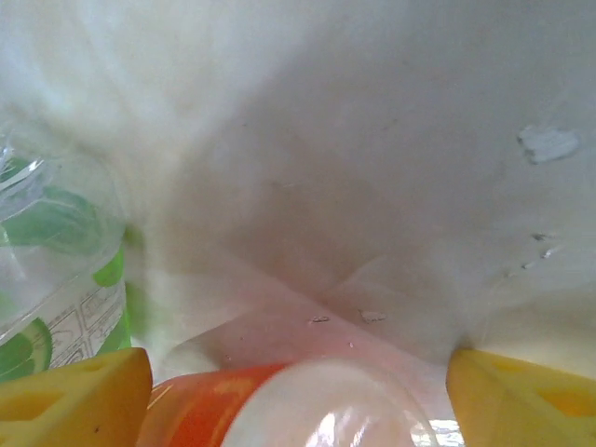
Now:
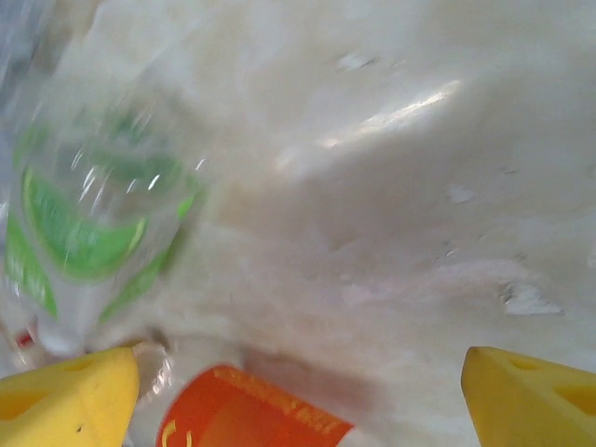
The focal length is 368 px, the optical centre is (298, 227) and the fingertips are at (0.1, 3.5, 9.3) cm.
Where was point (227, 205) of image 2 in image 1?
[174, 246]
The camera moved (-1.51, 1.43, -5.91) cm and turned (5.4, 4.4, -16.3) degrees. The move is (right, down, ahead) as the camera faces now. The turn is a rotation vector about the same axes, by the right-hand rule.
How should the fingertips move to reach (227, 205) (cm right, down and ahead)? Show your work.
Match in image 1: (174, 246)
Lens distortion: small
With the camera's turn undone = (174, 246) rotated by (-5.4, -4.4, 16.3) degrees = (136, 241)
Shift in x = 136 - 227 = -91 px
Pixels from centre = 136 - 298 = -162 px
Depth = (focal length * move right - pixels from centre * move ahead) / shift = (368 * (-1.51) - (-162) * (-5.91)) / (-91) = (-555.68 - 957.42) / (-91) = -1513.1 / (-91) = 16.6 cm
Right of the camera = (x - centre x) * depth / focal length = (227 - 298) * 16.6 / 368 = -3.2 cm
Down from the camera = (y - centre y) * depth / focal length = (205 - 227) * 16.6 / 368 = -1.0 cm
Offset = (right, down, depth) - fingertips = (-3.2, -1.0, 16.6) - (0.1, 3.5, 9.3) = (-3.3, -4.5, 7.3) cm
Is that point where the fingertips would close? no
